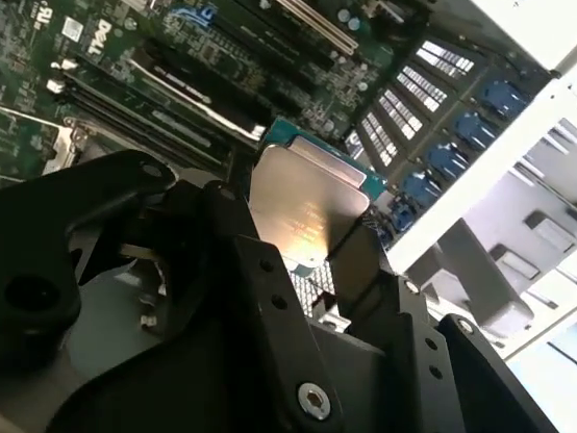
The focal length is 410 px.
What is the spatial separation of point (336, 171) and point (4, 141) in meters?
0.318

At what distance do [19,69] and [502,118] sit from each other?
32.9 cm

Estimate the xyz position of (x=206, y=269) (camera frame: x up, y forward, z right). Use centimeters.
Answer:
(-1.2, 9.4, -1.9)

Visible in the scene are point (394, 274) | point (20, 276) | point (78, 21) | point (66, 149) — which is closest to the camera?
point (20, 276)

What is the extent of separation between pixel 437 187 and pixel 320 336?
16.5cm

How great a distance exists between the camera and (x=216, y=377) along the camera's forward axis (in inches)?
2.72

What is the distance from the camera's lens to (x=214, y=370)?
0.070 metres

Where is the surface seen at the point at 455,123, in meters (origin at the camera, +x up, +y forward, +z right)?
(0.049, 0.218, 0.089)

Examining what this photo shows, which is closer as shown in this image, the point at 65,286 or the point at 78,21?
the point at 65,286

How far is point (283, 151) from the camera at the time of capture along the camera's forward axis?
13.3 cm

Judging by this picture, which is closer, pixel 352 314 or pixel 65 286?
pixel 65 286

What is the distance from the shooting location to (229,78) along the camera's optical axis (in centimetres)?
31.1

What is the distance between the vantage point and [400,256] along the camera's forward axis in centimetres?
21.4

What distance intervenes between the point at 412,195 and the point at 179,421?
19.6 cm

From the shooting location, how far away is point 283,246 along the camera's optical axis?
153 mm

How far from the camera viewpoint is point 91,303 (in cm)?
36.0

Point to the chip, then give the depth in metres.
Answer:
(304,212), 0.146 metres

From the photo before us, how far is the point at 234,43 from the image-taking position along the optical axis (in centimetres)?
29.8
